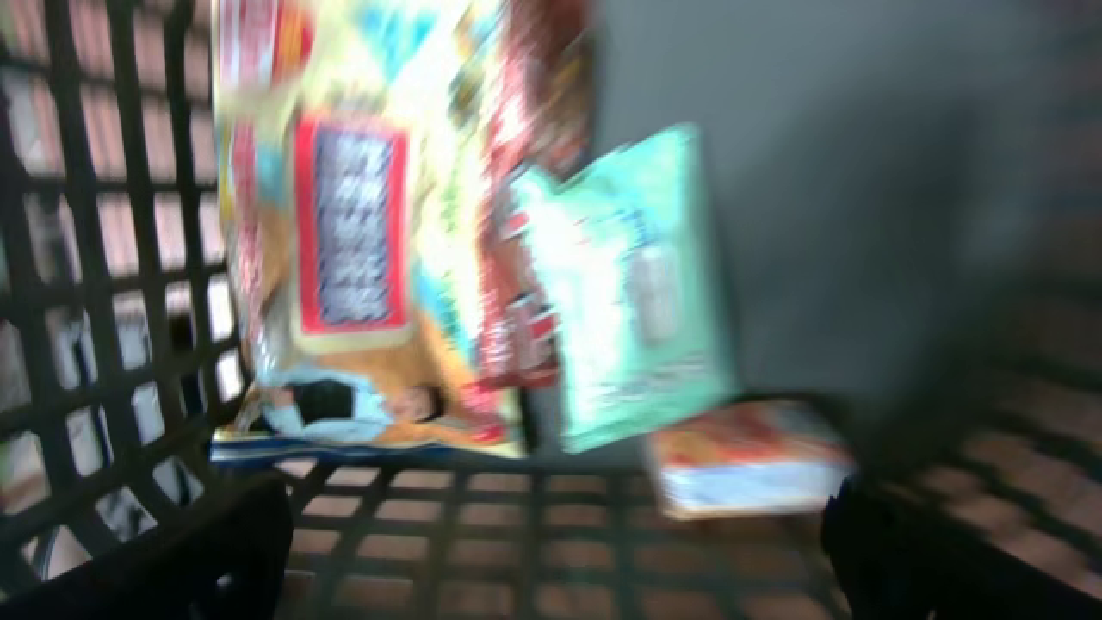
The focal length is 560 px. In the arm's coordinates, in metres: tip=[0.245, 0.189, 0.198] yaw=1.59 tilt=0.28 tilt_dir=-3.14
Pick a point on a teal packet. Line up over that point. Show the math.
Teal packet: at (613, 240)
Spot straight below the gripper: (551, 326)
Gap right in the image ~ 0.026 m
Gap up in the image ~ 0.038 m
Image right, in the arm's axes = (cos(yaw), sin(yaw)) = (cos(1.59), sin(1.59)) = (-0.019, 1.000)
Image up, in the arm's axes = (-sin(yaw), cos(yaw)) = (-1.000, -0.019)
Move = gap right * image right + gap up * image up = 0.026 * (-0.019, 1.000) + 0.038 * (-1.000, -0.019) = (-0.038, 0.025) m
Goal = tip + move = (0.245, 0.189) + (-0.038, 0.025) = (0.207, 0.214) m
Distance to move = sqrt((-0.038)**2 + 0.025**2) = 0.045 m
Lined up before moving (within 0.02 m)? 0.045 >= 0.02, so no
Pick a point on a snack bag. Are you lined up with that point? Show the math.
Snack bag: at (353, 123)
Spot straight below the gripper: (551, 326)
Gap right in the image ~ -0.082 m
Gap up in the image ~ 0.085 m
Image right, in the arm's axes = (cos(yaw), sin(yaw)) = (cos(1.59), sin(1.59)) = (-0.019, 1.000)
Image up, in the arm's axes = (-sin(yaw), cos(yaw)) = (-1.000, -0.019)
Move = gap right * image right + gap up * image up = -0.082 * (-0.019, 1.000) + 0.085 * (-1.000, -0.019) = (-0.083, -0.084) m
Goal = tip + move = (0.245, 0.189) + (-0.083, -0.084) = (0.162, 0.105) m
Distance to move = sqrt((-0.083)**2 + (-0.084)**2) = 0.118 m
Lined up (within 0.02 m)? 0.118 >= 0.02, so no
